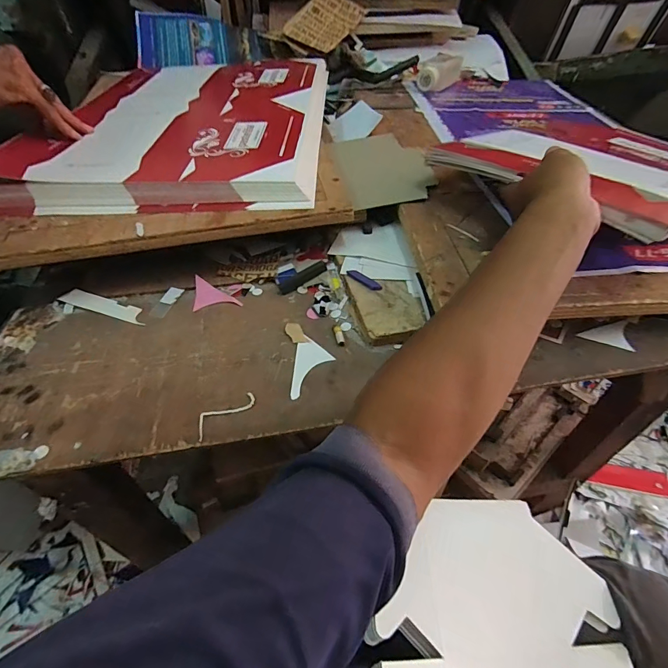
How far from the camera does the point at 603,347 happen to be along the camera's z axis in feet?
1.255

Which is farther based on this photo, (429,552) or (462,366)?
(429,552)

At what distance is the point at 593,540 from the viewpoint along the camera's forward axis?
0.873 meters

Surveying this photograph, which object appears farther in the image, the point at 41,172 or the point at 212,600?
the point at 41,172

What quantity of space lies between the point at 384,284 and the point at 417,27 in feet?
2.976

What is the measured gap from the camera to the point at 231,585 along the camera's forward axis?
0.523 feet

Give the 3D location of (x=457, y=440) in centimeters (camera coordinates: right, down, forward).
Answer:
(8.8, 7.6, 27.3)

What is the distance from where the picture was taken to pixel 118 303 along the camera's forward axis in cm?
44.4

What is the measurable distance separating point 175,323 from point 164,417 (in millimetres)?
117

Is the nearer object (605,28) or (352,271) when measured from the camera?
(352,271)

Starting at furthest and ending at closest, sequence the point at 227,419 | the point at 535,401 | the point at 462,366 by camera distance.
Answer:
the point at 535,401 > the point at 227,419 > the point at 462,366

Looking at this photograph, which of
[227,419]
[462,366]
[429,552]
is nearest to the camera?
[462,366]

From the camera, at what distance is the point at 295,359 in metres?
0.379

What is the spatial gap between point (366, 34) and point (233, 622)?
1.172 meters

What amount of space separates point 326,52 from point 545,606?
3.359 ft

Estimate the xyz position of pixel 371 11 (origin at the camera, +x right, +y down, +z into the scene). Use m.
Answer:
(0.089, -0.774, 0.924)

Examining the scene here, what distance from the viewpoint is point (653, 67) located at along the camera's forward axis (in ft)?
2.367

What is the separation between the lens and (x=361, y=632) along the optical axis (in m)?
0.193

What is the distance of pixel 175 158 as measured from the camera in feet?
1.600

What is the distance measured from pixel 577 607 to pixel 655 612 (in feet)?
0.251

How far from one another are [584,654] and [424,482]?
0.316 meters

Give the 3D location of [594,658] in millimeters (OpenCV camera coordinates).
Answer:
(261, 325, 385)

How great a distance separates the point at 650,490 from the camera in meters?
0.992
